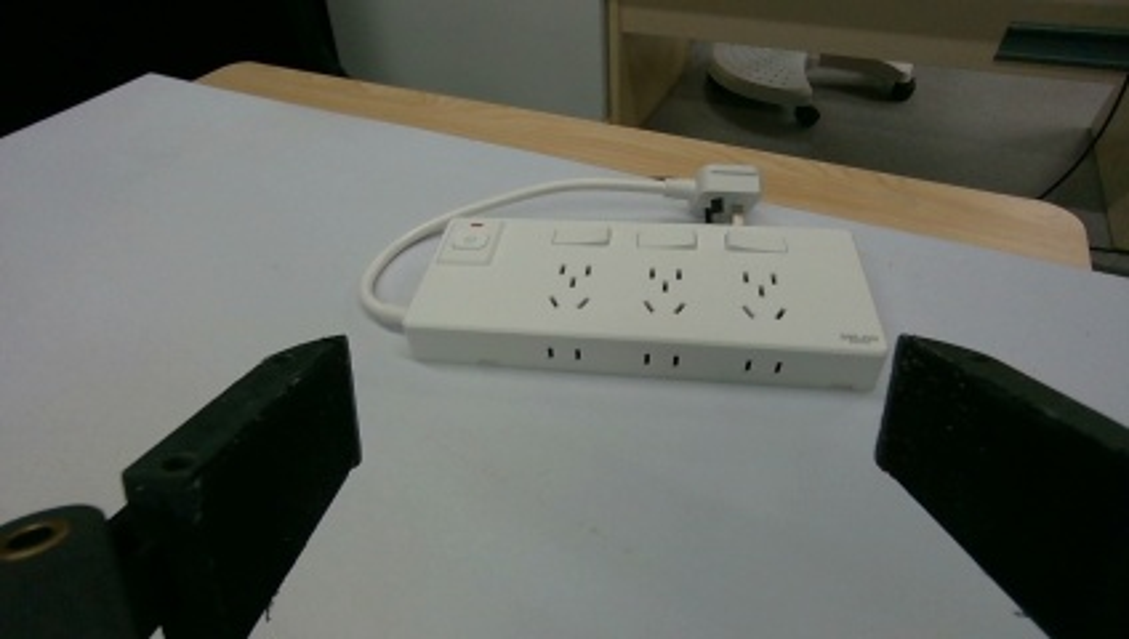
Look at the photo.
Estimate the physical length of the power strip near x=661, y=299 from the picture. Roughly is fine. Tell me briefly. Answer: Physically, the power strip near x=661, y=299 is about 21 centimetres in length.
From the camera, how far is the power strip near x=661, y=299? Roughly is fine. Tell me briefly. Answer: The distance from the camera to the power strip near x=661, y=299 is 27 centimetres.
